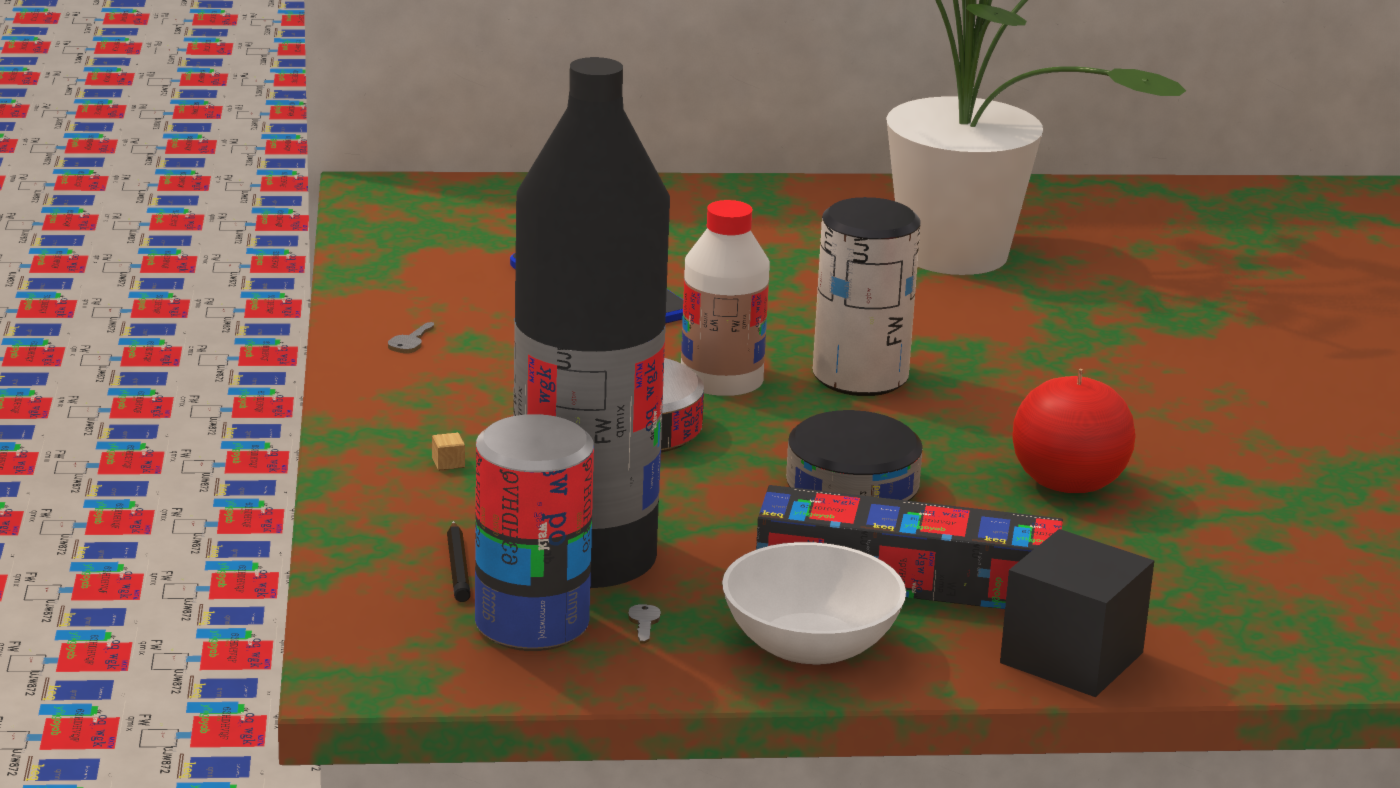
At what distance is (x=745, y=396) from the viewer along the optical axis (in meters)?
1.967

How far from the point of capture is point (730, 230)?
1929 millimetres

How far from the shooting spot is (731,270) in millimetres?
1930

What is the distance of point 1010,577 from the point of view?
1.641 metres

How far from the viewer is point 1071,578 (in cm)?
163.3

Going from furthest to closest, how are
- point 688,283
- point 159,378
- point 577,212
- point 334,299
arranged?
point 159,378
point 334,299
point 688,283
point 577,212

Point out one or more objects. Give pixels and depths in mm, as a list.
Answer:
- can [866,296]: 1938 mm
- bottle [726,303]: 1937 mm

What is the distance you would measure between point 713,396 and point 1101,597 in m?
0.425

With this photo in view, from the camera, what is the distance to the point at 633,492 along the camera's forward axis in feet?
5.606

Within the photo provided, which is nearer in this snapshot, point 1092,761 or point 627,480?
point 627,480

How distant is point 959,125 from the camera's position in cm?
215.6

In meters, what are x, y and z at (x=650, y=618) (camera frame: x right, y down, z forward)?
(-0.029, 0.130, 1.690)

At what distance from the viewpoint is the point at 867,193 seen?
230.8cm

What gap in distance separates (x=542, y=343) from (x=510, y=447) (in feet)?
0.251

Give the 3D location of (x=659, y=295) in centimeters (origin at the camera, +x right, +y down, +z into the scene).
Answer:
(-2.3, -5.7, 167.0)

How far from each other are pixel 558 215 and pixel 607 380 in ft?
0.340

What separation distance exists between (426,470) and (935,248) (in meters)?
0.491
